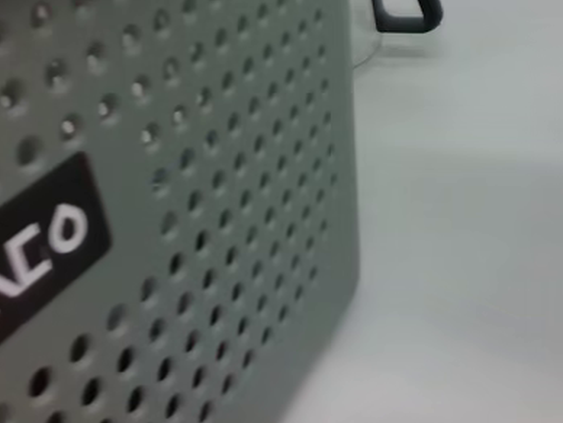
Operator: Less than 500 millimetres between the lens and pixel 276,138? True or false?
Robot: True.
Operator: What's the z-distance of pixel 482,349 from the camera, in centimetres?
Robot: It's roughly 28.3 centimetres from the lens.
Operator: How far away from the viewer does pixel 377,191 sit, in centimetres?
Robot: Close to 38.6 centimetres.
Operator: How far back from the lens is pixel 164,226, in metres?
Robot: Close to 0.188 metres.
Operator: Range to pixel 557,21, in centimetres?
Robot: The camera is 56.2 centimetres from pixel 557,21.
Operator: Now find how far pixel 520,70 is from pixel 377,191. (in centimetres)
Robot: About 15.8 centimetres.
